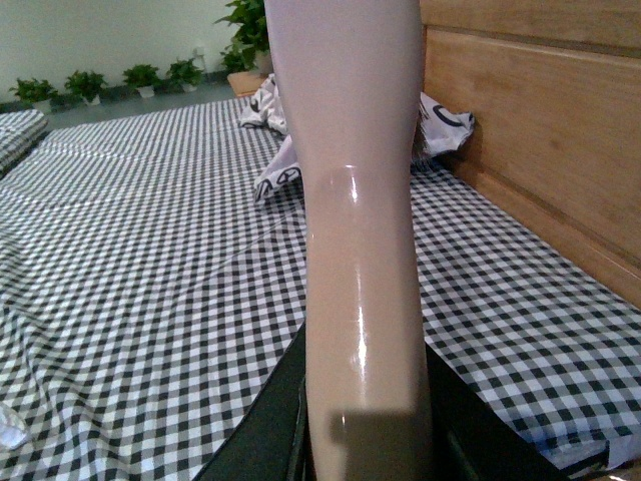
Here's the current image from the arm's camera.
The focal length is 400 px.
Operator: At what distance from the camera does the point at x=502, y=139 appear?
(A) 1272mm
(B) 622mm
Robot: B
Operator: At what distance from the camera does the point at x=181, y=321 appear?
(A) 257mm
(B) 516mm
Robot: B
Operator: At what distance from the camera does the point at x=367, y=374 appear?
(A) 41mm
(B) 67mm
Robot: B
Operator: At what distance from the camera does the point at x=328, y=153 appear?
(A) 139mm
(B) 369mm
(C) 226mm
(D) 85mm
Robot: D
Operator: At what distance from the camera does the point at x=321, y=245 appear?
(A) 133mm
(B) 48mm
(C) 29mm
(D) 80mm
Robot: D
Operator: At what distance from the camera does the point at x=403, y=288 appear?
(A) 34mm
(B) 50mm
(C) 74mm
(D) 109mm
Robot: C
